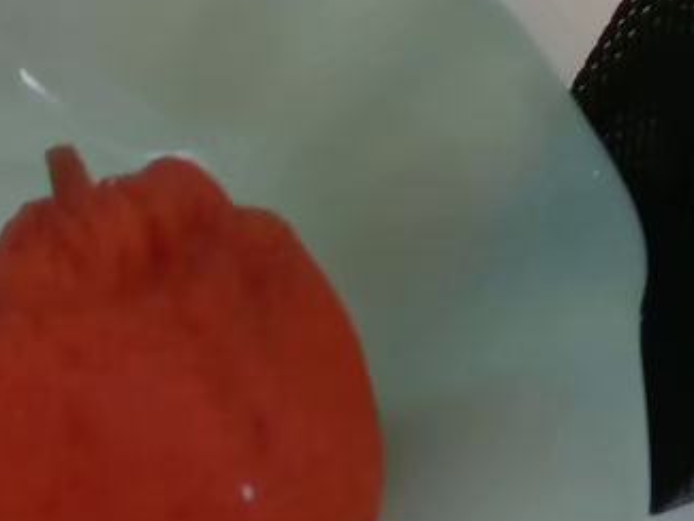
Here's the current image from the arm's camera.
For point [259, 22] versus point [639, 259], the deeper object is point [259, 22].
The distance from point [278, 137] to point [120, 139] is thirty-five millimetres.
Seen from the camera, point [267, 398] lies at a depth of one hundred eighty-eight millimetres.
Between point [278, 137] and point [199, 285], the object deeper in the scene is point [278, 137].
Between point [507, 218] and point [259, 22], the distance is seventy-three millimetres.
